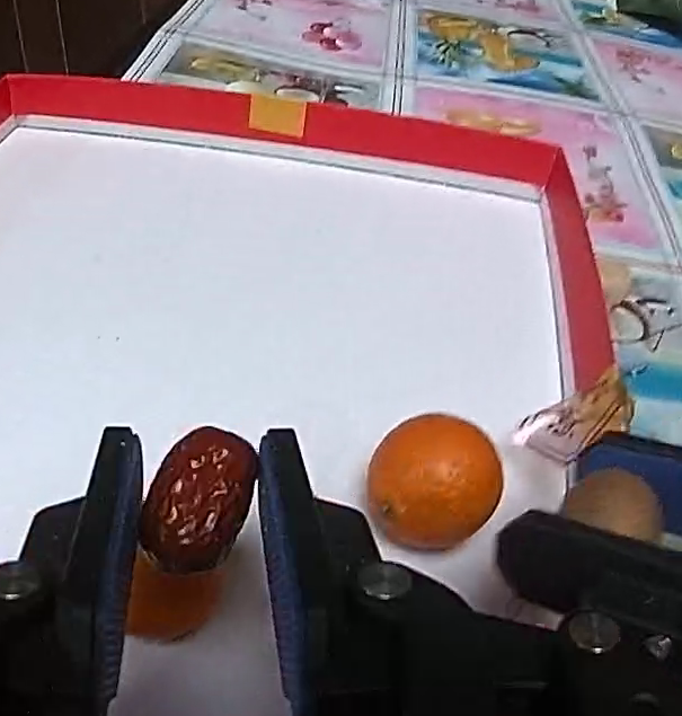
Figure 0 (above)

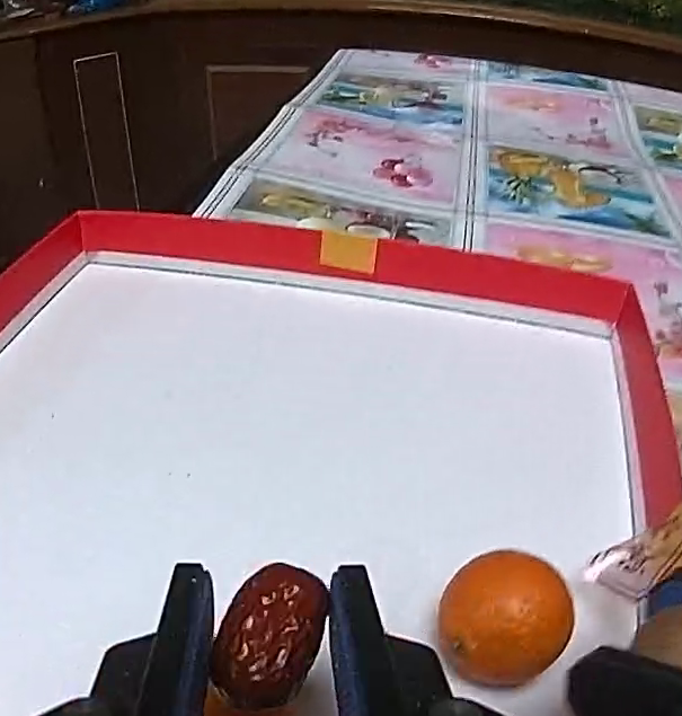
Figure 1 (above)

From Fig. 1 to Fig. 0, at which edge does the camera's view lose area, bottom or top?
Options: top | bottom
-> top
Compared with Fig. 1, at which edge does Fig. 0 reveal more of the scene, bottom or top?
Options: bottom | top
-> bottom
